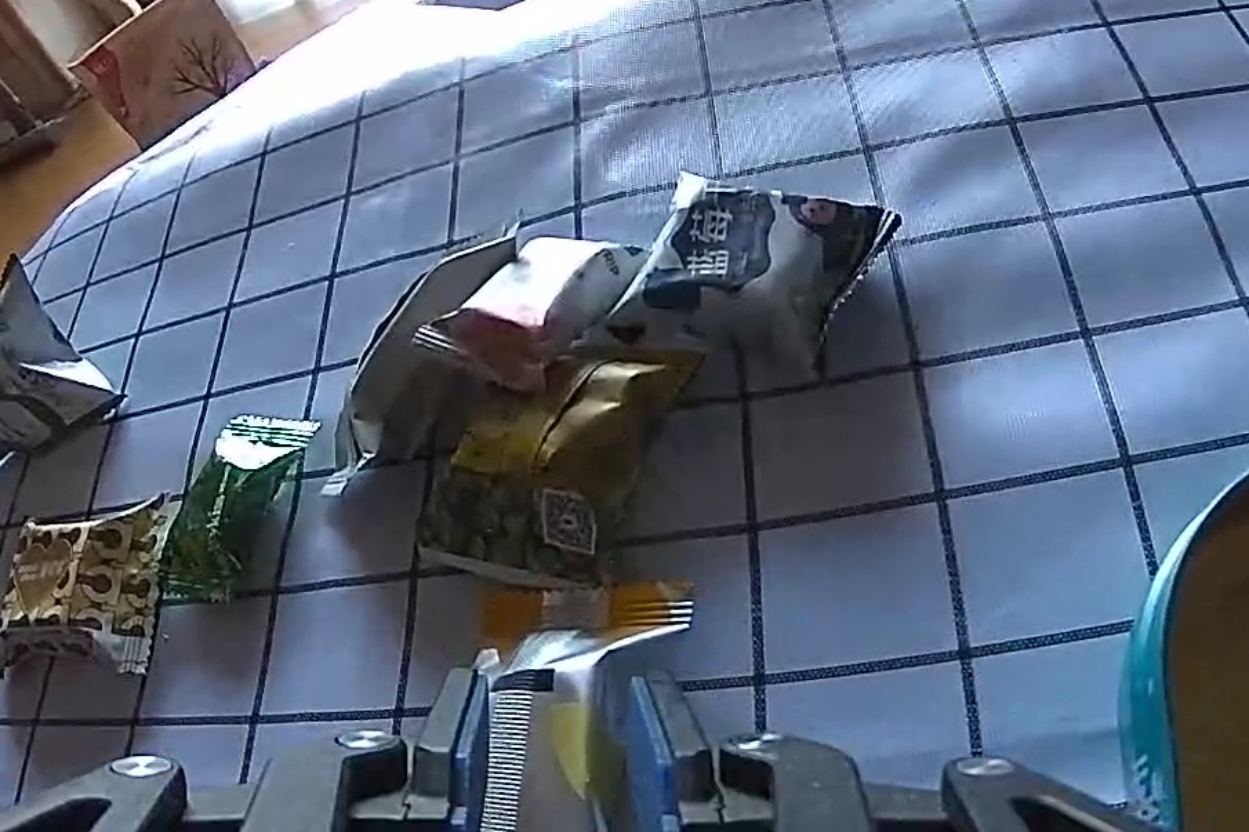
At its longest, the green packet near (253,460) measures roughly 56 mm.
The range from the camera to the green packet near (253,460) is 262 mm.
